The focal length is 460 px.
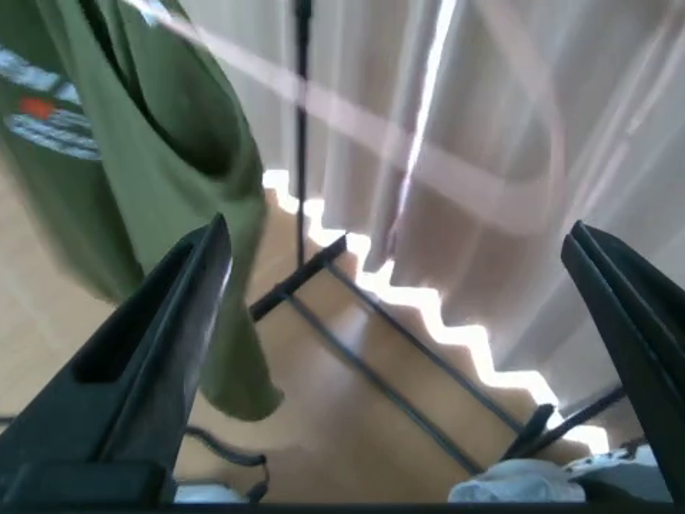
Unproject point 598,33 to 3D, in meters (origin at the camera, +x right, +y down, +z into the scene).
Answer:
(0.336, -0.292, 0.583)

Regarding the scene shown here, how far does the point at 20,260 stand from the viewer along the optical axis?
4.619 feet

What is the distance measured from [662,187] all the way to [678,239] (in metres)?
0.095

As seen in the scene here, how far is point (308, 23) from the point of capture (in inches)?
35.35

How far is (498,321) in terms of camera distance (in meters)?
1.144

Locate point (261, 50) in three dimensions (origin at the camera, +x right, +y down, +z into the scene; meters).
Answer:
(-0.183, -0.478, 1.084)

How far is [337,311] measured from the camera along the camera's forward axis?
4.427 feet

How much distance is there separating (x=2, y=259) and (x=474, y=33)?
1.438 metres

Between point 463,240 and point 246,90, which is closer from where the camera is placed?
point 463,240

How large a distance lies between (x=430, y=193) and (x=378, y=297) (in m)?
0.436

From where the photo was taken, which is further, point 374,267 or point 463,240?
point 374,267

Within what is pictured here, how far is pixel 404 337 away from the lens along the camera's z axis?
1.300m

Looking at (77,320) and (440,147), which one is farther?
(77,320)

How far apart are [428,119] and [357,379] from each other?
2.308 feet

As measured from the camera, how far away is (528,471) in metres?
0.681

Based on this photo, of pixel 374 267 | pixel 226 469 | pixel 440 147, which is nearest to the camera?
pixel 440 147

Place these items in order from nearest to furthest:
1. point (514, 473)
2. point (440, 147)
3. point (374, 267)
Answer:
point (514, 473) < point (440, 147) < point (374, 267)

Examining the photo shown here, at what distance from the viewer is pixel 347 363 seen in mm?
1262

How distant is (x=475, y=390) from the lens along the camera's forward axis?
1.218 m

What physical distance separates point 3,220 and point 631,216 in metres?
1.699

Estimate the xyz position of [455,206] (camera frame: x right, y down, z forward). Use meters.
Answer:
(0.252, -0.110, 1.003)

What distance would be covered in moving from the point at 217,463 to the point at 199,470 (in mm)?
43

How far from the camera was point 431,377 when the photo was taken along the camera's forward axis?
1.238 m
